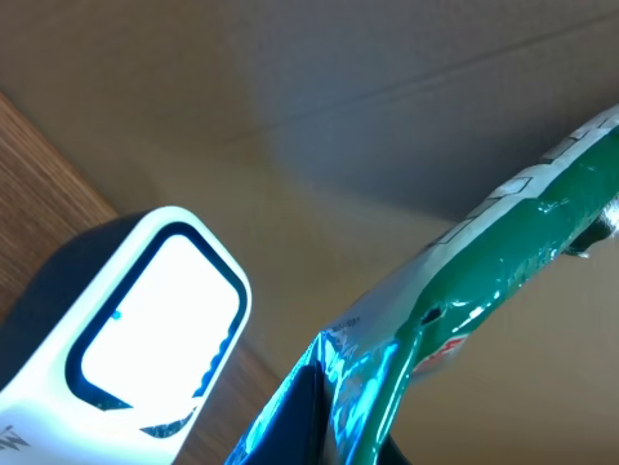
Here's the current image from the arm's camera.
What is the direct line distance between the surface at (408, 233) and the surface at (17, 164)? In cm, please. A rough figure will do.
About 23 cm.
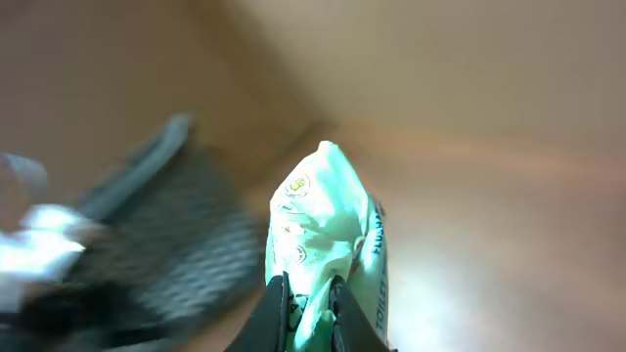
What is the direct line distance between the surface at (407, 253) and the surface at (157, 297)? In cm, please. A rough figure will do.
About 39 cm.
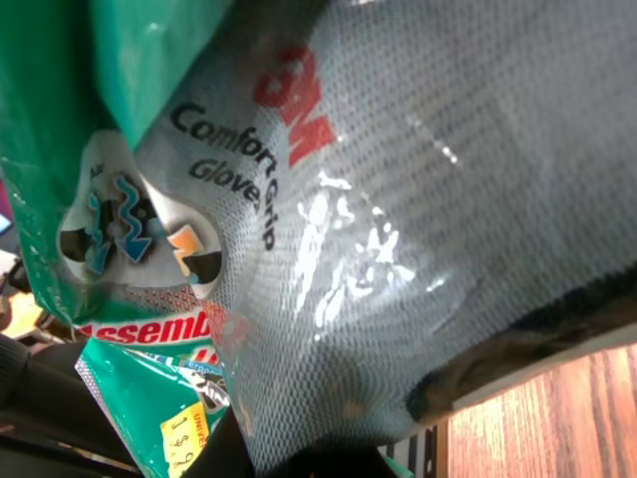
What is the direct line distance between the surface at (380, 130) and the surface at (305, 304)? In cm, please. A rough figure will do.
About 3 cm.
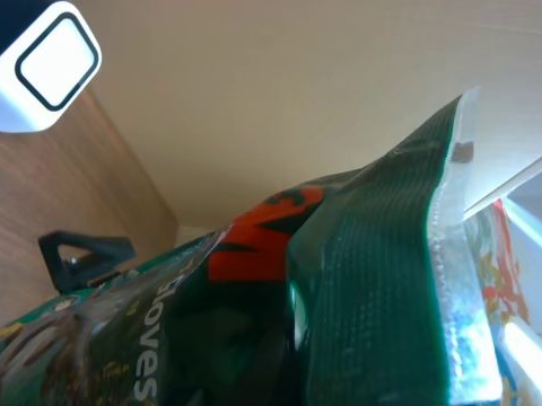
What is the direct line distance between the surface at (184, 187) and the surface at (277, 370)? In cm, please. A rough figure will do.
About 81 cm.
